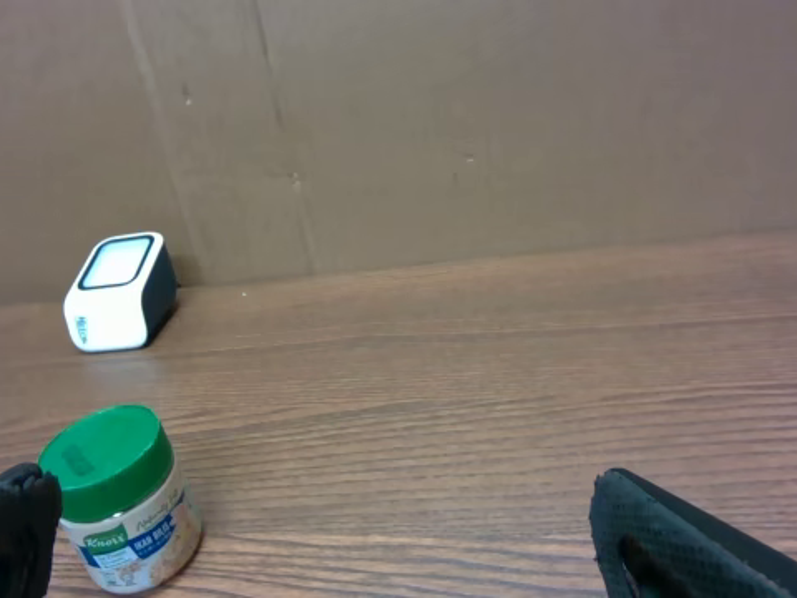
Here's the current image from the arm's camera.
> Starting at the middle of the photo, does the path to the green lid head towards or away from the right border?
away from
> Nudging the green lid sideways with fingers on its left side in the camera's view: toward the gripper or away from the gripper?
toward the gripper
